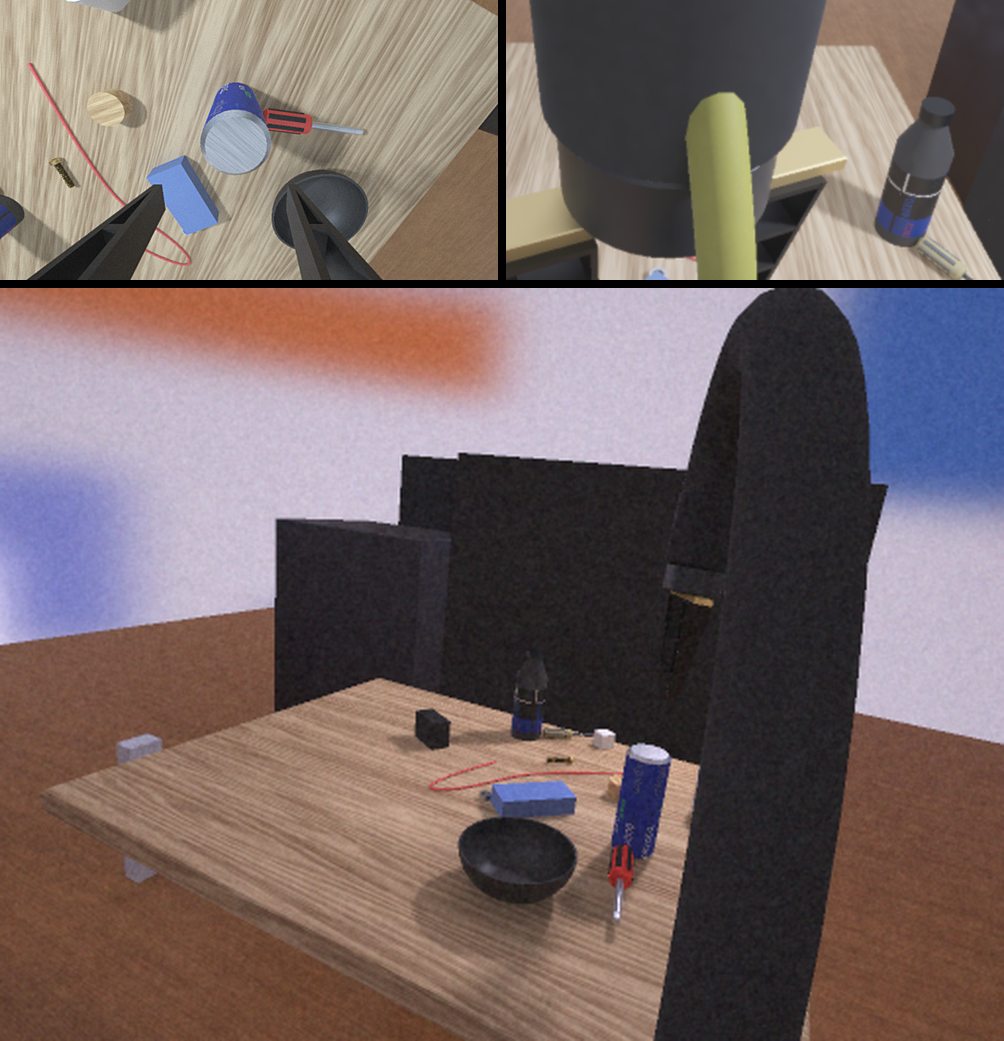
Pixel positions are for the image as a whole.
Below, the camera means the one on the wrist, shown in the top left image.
How far from the camera would you say the cylinder at pixel x=109, y=107 is? Use millimetres. A rough figure will do. Reply in plain English.
=> Estimated at 261 mm.
How far is the screwdriver at pixel x=301, y=123 from where the picture was taken? Use millimetres. A rough figure will do. Reply in plain English.
=> Roughly 281 mm from the viewpoint.
Say the depth of the bowl at pixel x=328, y=199. Use millimetres. A rough figure will do. Reply in plain English.
=> The camera is 353 mm from the bowl at pixel x=328, y=199.
The can at pixel x=236, y=132 or the bolt at pixel x=61, y=171, farther from camera? Reply in plain English.
=> Looks like the bolt.
Which of the block at pixel x=184, y=196 and pixel x=477, y=141 is the camera farther from? Reply in plain English.
=> Pixel x=477, y=141 is more distant.
